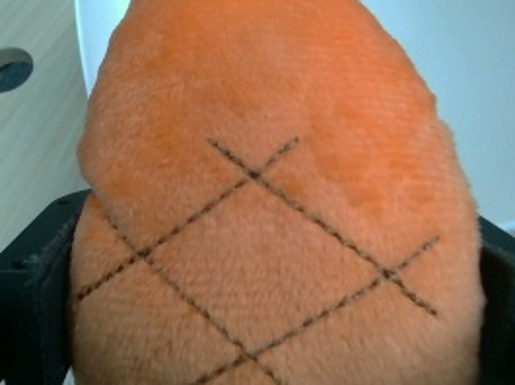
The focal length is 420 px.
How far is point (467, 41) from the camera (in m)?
0.230
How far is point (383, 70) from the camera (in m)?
0.067
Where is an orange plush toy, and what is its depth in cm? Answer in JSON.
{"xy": [278, 292], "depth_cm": 5.9}
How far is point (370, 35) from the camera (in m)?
0.069
